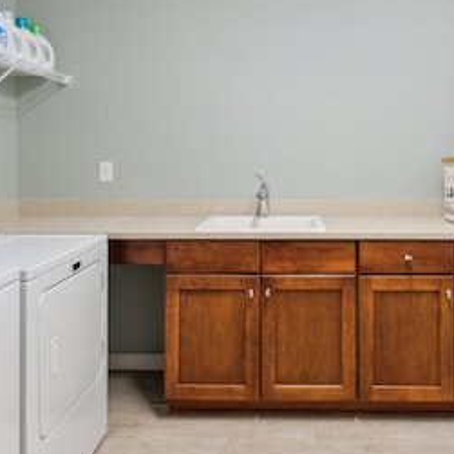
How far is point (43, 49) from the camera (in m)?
2.945
